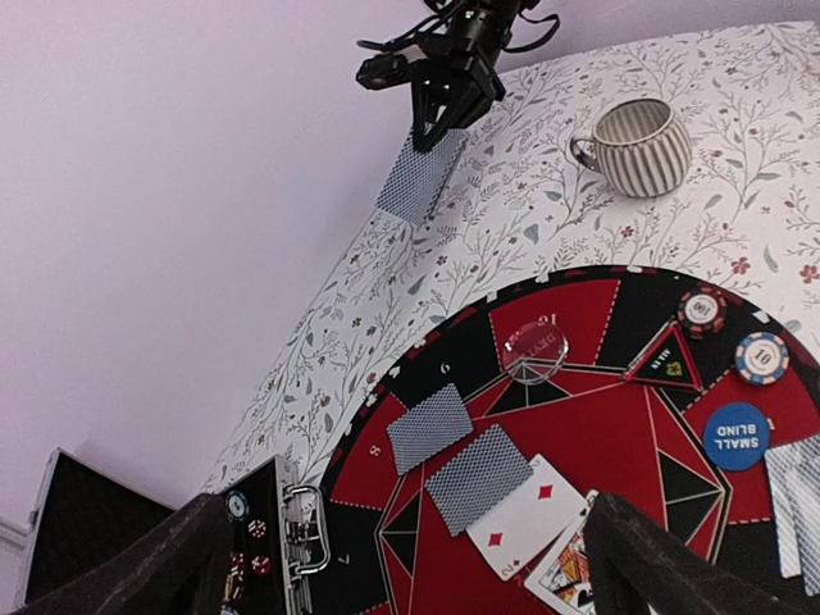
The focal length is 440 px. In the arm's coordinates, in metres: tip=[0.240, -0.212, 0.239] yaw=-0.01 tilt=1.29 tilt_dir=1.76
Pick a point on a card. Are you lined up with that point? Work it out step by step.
Card: at (510, 534)
Going straight down, the gripper lands at: (605, 581)
Error right in the image ~ -0.064 m
Error up in the image ~ 0.050 m
Image right, in the arm's axes = (cos(yaw), sin(yaw)) = (cos(-0.01), sin(-0.01)) = (1.000, -0.010)
Image up, in the arm's axes = (-sin(yaw), cos(yaw)) = (0.010, 1.000)
Move = error right * image right + error up * image up = -0.064 * (1.000, -0.010) + 0.050 * (0.010, 1.000) = (-0.064, 0.051) m
New position = tip + move = (0.240, -0.212) + (-0.064, 0.051) = (0.176, -0.161) m
Length of the move = sqrt((-0.064)**2 + 0.051**2) = 0.082 m
Lined up (within 0.02 m)? 0.082 >= 0.02, so no
